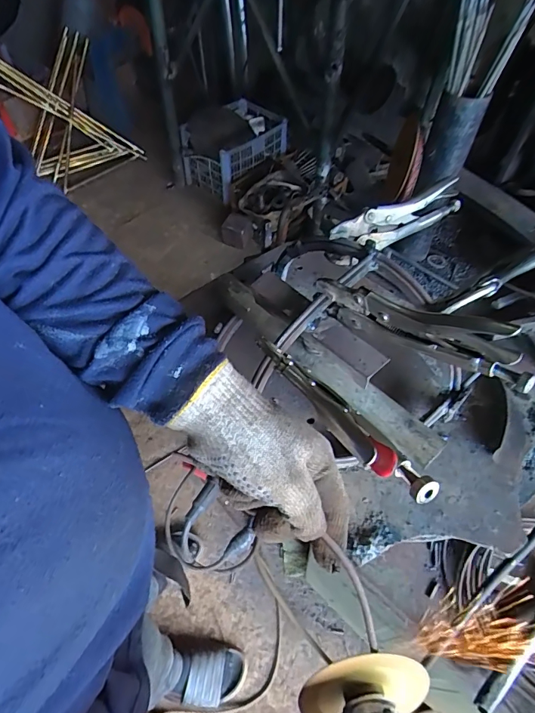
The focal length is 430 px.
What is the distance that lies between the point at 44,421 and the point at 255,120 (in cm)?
224.0

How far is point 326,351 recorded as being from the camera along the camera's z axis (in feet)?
1.227

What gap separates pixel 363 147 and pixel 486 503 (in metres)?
1.935

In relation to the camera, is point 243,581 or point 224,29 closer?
point 243,581

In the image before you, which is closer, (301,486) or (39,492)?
(39,492)

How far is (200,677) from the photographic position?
3.096 ft

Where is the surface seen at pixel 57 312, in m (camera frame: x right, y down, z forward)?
(-0.132, -0.028, 0.267)

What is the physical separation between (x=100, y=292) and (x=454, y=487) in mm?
341

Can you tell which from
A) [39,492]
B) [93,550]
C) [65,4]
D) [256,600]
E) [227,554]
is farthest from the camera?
[65,4]

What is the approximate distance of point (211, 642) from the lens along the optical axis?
1.014 metres

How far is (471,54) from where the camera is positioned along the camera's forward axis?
1.701 feet

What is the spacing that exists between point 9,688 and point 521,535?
377 millimetres

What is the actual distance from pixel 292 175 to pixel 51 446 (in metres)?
1.857

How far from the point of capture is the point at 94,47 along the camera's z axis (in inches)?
81.32

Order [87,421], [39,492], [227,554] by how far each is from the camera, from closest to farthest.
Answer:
[39,492] → [87,421] → [227,554]

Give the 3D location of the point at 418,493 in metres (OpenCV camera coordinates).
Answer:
(0.084, 0.076, 0.237)

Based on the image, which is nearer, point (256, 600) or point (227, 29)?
point (256, 600)

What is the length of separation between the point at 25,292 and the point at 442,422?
0.383 meters

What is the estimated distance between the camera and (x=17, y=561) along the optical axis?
0.603ft

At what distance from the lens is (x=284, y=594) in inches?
42.34

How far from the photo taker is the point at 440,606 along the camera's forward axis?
0.619 metres

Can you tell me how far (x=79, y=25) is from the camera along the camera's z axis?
6.889ft

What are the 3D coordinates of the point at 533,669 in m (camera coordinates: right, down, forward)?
(0.354, 0.416, 0.565)
